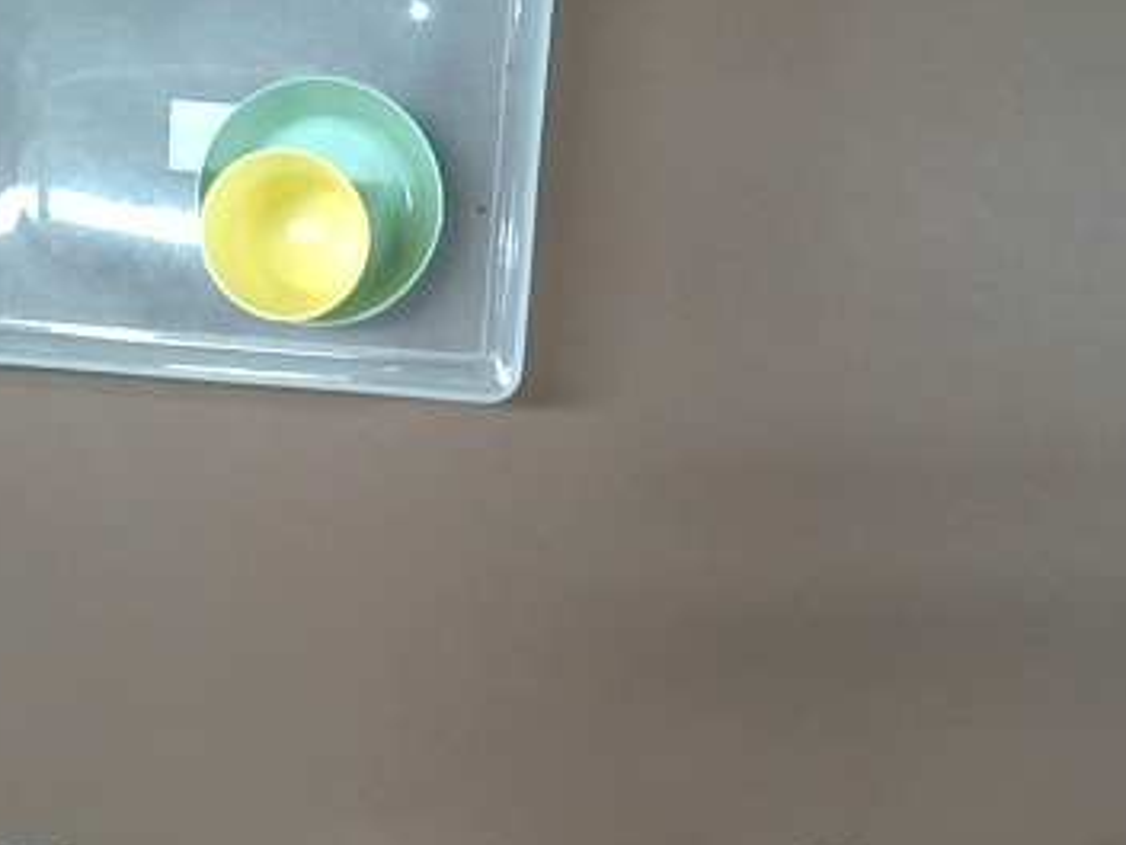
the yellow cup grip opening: 7.6 cm
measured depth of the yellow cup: 58.0 cm
